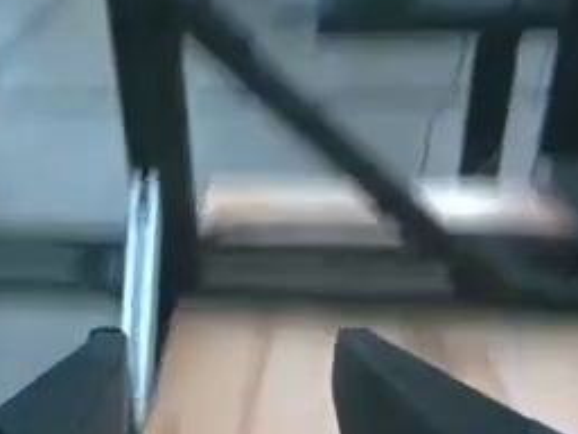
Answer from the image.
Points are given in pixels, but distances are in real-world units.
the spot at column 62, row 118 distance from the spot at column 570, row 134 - 219.2 cm
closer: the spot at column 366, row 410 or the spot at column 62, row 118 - The spot at column 366, row 410
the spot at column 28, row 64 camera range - 330.6 cm
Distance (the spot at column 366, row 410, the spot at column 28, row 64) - 352.1 cm
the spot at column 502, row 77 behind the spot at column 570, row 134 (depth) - 22.6 cm
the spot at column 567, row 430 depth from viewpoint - 45.3 cm
